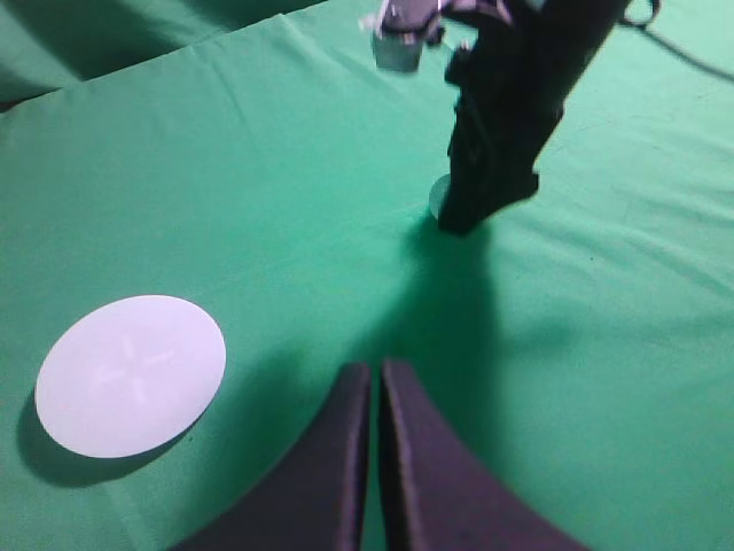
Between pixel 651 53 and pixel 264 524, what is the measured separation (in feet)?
1.944

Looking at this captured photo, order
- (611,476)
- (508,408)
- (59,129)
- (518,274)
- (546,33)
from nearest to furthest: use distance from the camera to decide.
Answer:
(546,33)
(611,476)
(508,408)
(518,274)
(59,129)

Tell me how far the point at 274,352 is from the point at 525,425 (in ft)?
0.544

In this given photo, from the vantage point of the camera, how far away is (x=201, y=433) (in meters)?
0.350

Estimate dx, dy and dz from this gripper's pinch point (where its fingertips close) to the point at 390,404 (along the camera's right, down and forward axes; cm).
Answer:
(0.2, -0.6, -2.3)

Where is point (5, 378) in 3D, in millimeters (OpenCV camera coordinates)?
(-250, 84, 393)

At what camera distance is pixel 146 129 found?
1.856 ft

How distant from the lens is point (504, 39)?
0.283 metres

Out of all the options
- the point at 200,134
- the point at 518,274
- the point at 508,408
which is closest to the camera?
the point at 508,408

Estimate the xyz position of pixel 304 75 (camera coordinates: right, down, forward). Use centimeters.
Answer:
(-6.6, -19.0, 59.3)

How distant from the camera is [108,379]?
373 mm

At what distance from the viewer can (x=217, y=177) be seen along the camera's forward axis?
50.5cm

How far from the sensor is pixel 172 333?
0.393 metres

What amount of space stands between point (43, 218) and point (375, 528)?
0.391m

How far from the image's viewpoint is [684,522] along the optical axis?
285 millimetres

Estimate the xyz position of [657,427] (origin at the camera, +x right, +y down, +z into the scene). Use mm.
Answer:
(161, 95, 316)

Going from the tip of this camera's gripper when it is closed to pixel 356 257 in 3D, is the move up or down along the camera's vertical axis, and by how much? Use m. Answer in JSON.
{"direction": "up", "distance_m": 0.031}

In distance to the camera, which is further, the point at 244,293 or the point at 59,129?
the point at 59,129

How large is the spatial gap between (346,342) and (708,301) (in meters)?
0.232

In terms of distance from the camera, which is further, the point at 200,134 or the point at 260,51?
the point at 260,51

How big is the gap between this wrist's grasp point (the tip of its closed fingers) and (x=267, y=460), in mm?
239

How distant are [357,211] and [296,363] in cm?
14.0

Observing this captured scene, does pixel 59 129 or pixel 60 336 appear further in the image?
pixel 59 129

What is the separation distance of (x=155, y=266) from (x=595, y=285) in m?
0.326

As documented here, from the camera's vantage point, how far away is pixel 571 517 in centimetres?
29.3

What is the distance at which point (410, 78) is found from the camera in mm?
563

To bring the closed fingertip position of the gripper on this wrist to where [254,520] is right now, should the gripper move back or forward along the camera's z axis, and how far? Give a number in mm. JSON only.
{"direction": "back", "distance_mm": 56}
